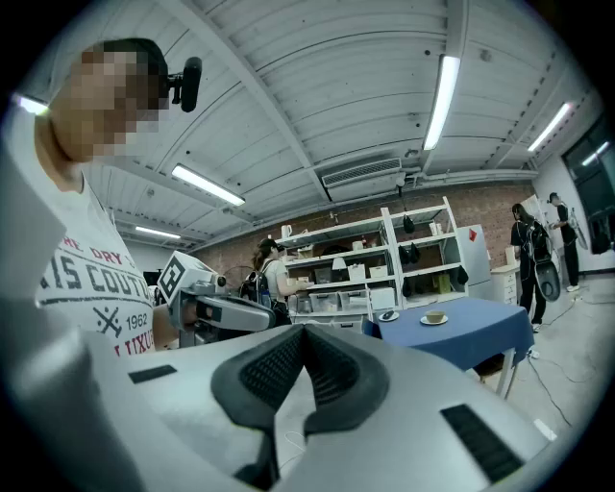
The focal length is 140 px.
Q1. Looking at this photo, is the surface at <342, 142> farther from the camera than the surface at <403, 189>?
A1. nope

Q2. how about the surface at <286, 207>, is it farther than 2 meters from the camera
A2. yep

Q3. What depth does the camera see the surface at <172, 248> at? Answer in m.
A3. 3.91

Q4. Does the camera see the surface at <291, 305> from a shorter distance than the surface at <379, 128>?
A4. nope

